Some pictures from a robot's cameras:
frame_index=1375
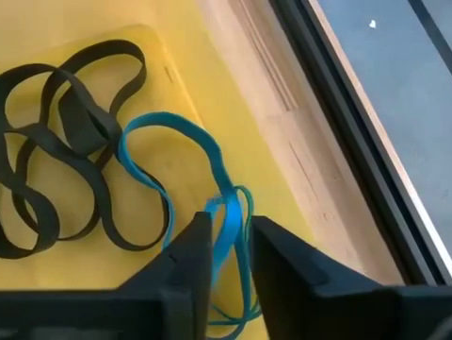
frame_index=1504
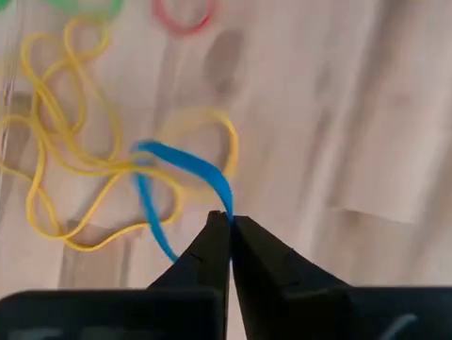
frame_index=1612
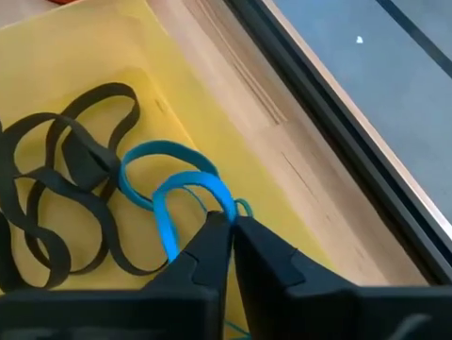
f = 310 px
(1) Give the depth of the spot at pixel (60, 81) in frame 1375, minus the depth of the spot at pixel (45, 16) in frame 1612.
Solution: -7.7 centimetres.
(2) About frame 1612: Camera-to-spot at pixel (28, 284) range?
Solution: 18.4 centimetres.
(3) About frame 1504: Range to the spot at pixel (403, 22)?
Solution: 14.5 centimetres.
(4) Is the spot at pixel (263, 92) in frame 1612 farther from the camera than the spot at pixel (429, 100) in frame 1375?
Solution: No.
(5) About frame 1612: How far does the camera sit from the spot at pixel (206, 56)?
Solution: 26.4 centimetres.
